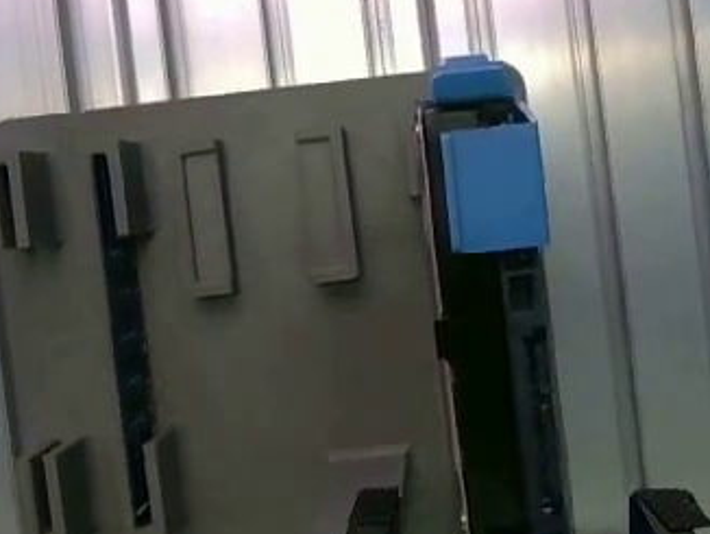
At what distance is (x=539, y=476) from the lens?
18.8 cm

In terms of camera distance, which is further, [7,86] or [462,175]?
[7,86]

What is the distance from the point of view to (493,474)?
0.616 feet

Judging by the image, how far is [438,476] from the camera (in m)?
0.342

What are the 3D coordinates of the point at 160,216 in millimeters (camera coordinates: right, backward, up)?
(-73, -341, 20)

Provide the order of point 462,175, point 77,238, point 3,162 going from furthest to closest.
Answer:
point 77,238, point 3,162, point 462,175

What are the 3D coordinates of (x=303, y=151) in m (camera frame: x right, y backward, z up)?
(-0.019, -0.326, 0.043)

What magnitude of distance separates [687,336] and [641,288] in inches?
1.05

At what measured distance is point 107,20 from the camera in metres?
0.346

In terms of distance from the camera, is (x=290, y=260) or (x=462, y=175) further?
(x=290, y=260)

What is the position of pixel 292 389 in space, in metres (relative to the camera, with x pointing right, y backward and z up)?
(-0.023, -0.343, -0.046)

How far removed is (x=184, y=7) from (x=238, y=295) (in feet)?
0.377

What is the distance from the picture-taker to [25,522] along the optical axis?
334 millimetres

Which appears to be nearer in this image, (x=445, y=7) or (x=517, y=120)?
(x=517, y=120)

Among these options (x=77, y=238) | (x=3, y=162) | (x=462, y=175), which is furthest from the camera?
(x=77, y=238)

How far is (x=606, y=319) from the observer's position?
0.338 m

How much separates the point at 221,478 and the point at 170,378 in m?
0.043

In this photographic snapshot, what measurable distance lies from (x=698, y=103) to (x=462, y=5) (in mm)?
102

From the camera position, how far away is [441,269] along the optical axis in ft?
0.606

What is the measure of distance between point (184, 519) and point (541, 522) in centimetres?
20.0

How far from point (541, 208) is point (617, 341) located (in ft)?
0.587

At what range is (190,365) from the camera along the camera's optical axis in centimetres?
34.6

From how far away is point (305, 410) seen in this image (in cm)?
34.3
